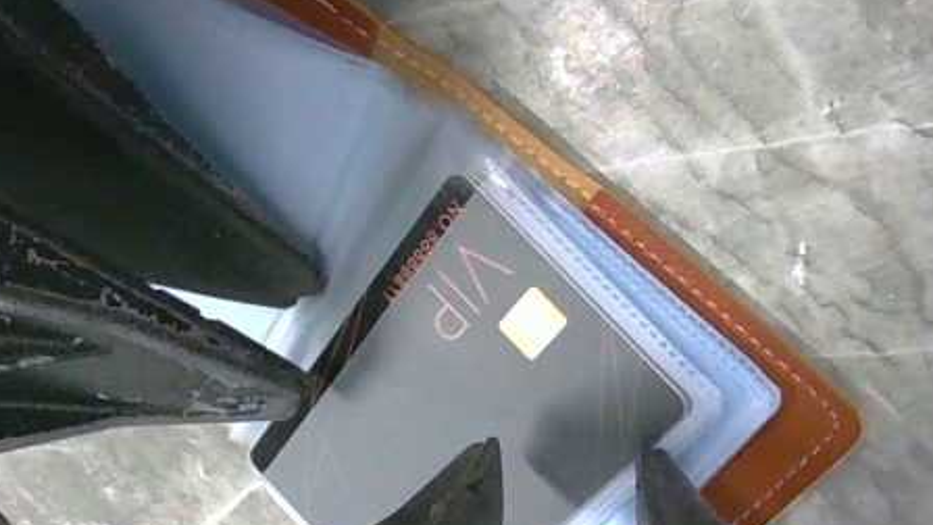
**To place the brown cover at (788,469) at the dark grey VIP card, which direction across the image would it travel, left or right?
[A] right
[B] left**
B

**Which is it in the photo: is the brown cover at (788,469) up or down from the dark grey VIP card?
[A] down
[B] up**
A

